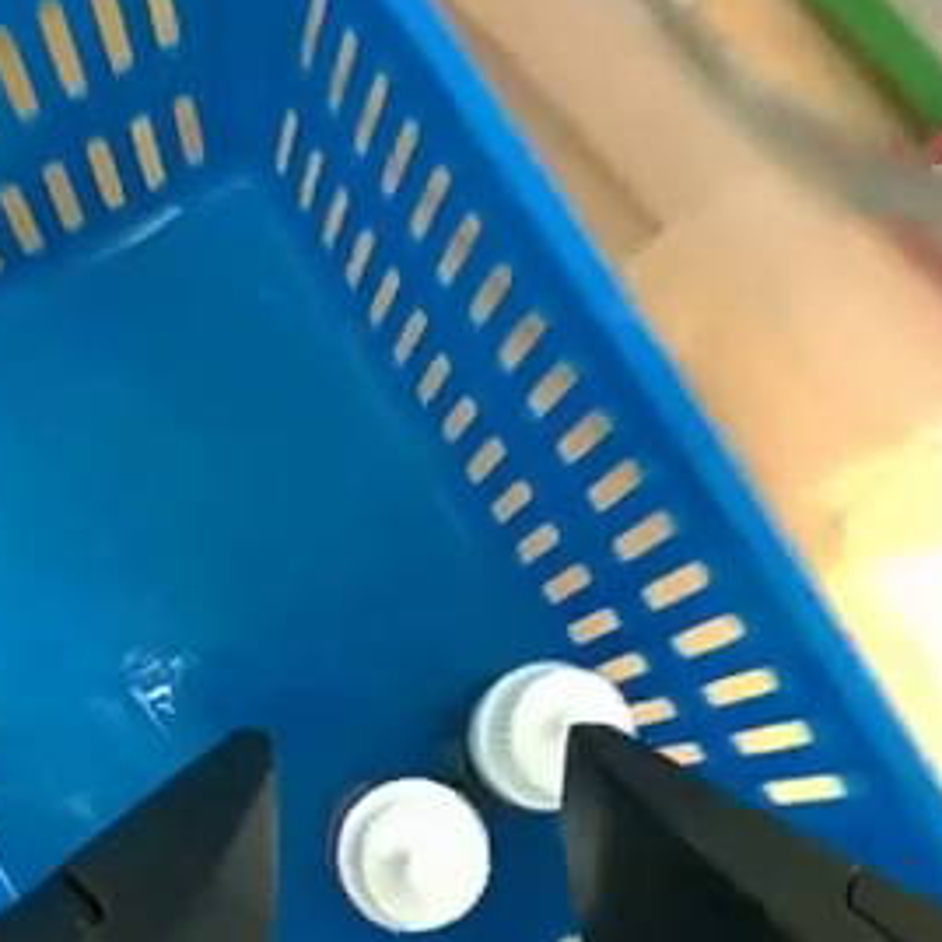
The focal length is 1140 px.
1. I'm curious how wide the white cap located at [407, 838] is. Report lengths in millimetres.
Close to 17 mm.
